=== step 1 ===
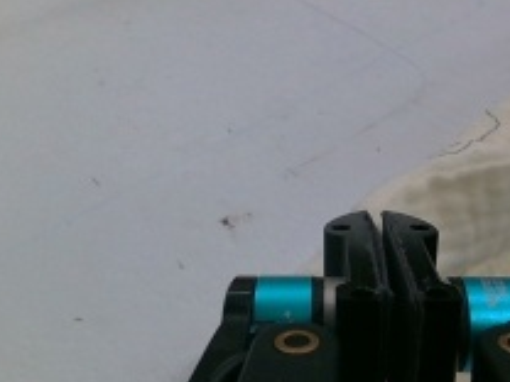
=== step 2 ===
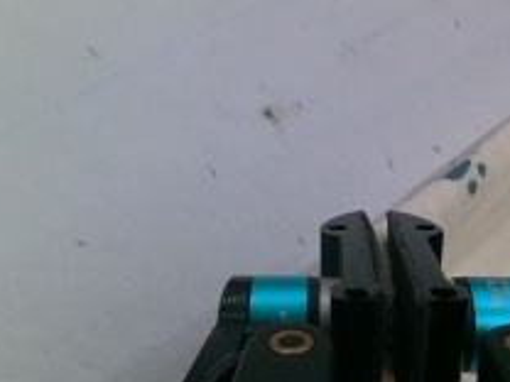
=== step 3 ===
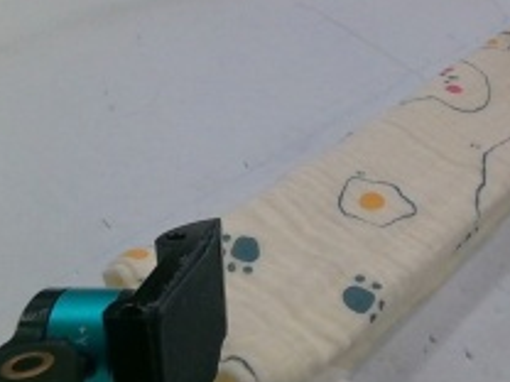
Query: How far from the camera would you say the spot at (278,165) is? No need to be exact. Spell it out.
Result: Twenty-five centimetres.
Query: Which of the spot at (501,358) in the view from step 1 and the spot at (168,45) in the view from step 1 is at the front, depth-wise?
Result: The spot at (501,358) in the view from step 1.
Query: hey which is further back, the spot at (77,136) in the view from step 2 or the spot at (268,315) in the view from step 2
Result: The spot at (77,136) in the view from step 2.
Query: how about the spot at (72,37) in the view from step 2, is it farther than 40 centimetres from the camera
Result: No.
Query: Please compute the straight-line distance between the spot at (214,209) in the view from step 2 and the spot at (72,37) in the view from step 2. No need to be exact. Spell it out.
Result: Eight centimetres.
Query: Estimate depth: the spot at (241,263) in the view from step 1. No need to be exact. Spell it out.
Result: Twenty centimetres.
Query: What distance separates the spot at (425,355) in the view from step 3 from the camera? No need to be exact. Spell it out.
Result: Eighteen centimetres.
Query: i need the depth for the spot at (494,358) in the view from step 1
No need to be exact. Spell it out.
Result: Six centimetres.
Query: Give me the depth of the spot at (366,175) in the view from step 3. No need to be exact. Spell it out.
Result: Twenty-one centimetres.
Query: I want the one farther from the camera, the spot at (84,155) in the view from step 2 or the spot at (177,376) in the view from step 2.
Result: The spot at (84,155) in the view from step 2.
